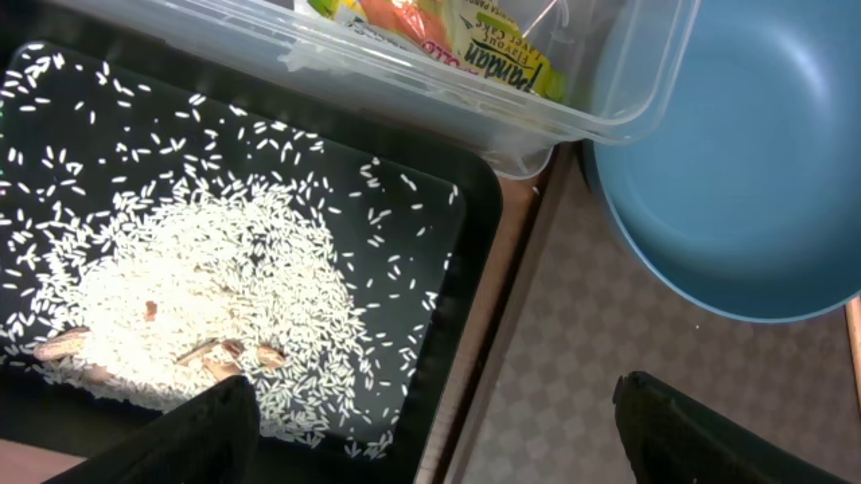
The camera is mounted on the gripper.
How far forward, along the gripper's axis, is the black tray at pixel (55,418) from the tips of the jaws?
About 8.4 centimetres
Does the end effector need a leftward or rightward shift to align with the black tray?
Left
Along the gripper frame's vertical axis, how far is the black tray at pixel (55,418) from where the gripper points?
Down 10.2 centimetres
